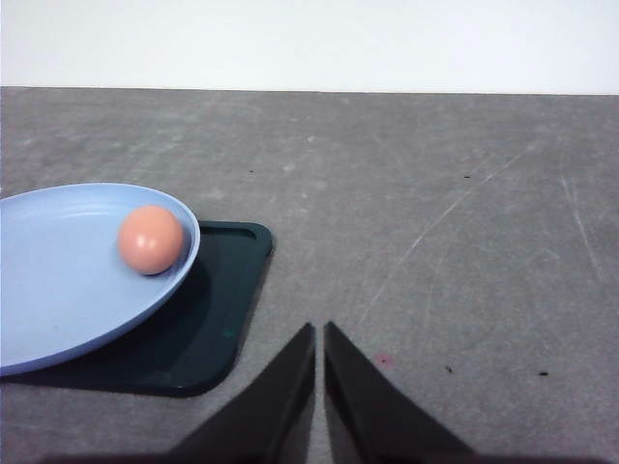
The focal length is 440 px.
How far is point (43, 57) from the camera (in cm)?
70.5
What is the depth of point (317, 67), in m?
0.68
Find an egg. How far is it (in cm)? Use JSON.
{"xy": [149, 242], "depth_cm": 29.2}
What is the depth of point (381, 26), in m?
0.64
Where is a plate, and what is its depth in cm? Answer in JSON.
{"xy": [72, 297], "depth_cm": 29.4}
